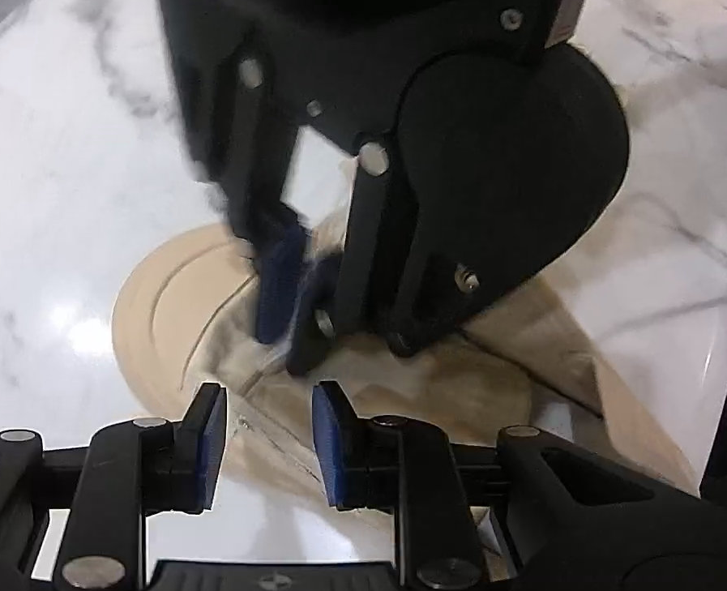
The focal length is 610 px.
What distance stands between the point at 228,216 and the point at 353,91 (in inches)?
2.75

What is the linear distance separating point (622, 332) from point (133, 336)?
218mm

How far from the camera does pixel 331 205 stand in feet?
1.014

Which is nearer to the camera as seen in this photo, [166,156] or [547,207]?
[547,207]

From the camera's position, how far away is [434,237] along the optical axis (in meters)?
0.123

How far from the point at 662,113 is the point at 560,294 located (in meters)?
0.152

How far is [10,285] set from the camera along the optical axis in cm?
29.5

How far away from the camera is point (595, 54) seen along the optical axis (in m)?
0.355

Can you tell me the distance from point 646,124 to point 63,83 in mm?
388

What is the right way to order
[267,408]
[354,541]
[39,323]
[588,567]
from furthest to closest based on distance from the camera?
[39,323] > [354,541] > [267,408] > [588,567]

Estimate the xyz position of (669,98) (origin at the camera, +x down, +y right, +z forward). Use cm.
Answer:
(-12.0, 20.0, 33.7)

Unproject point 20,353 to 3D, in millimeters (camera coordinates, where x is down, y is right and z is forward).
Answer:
(33, -176, 277)

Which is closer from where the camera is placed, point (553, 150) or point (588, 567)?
point (588, 567)

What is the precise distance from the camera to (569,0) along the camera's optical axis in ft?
0.267

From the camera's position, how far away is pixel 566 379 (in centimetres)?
20.4

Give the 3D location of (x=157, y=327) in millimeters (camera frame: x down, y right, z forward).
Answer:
(12, -76, 215)

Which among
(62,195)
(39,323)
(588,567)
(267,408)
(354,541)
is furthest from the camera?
(62,195)

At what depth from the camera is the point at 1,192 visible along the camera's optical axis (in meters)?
0.326

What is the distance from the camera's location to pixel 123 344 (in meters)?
0.220

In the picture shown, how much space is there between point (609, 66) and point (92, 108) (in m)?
0.341

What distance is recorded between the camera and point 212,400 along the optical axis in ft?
0.436

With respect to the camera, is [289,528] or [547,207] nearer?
[547,207]

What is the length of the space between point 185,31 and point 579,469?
0.136 m
